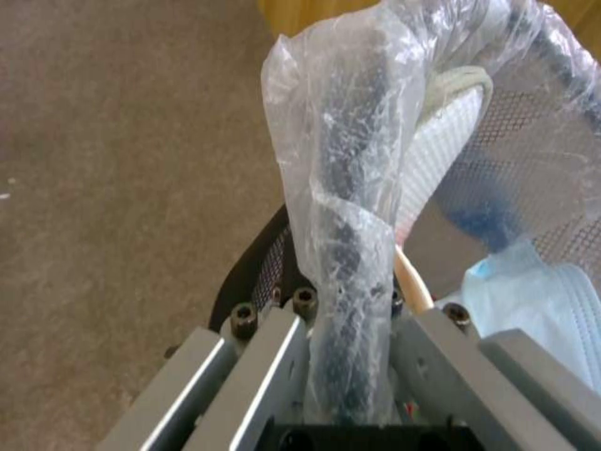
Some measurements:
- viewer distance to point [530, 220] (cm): 18.0
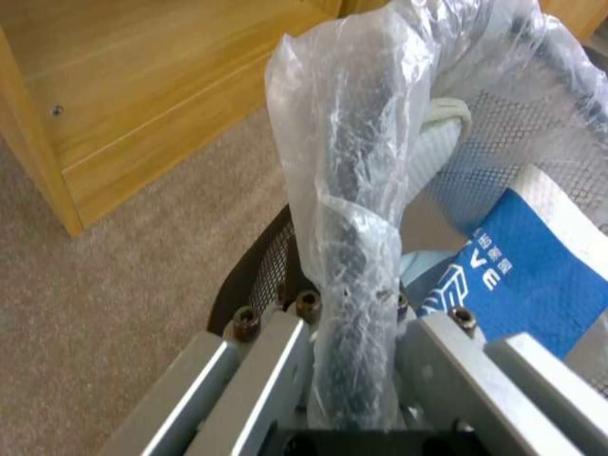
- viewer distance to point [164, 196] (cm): 47.5
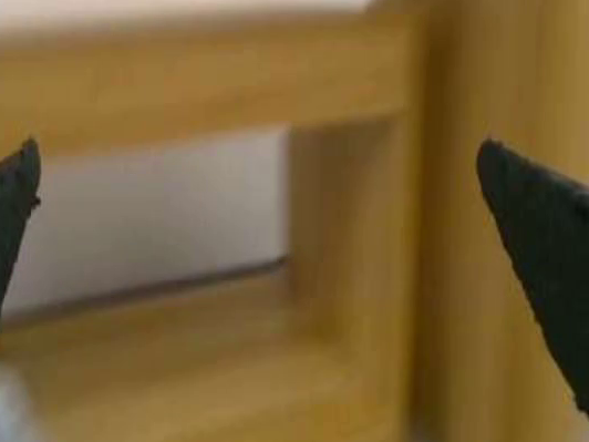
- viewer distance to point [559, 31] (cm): 54.1
